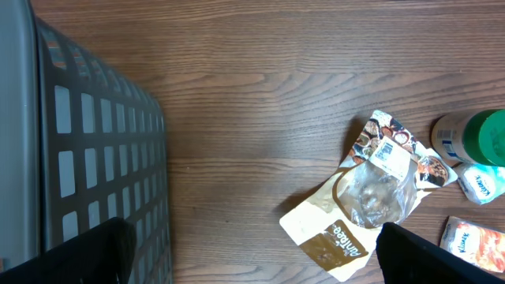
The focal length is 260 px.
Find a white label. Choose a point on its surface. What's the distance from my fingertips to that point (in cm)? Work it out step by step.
Where the fingertips would meet: at (250, 233), depth ≈ 9.5 cm
White label: at (390, 158), depth ≈ 32.0 cm
Forward = object depth − fingertip depth = 32.0 − 9.5 = 22.5 cm
Right of the fingertips ≈ 17.2 cm
Down from the fingertips ≈ -1.5 cm
Distance = √(forward² + right² + down²) = √(22.5² + 17.2² + (-1.5)²) = 28.4 cm
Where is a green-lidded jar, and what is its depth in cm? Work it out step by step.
Pixel: (469, 130)
Edge pixels: (467, 110), (467, 162)
Size in pixels = 162 − 110 = 52 px
Actual size ≈ 6.4 cm
Depth = focal length × actual size ÷ size in pixels = 260 × 6.4 ÷ 52 = 32.0 cm
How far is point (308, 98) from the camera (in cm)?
36.9
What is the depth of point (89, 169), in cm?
15.8
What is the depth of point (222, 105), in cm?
37.5
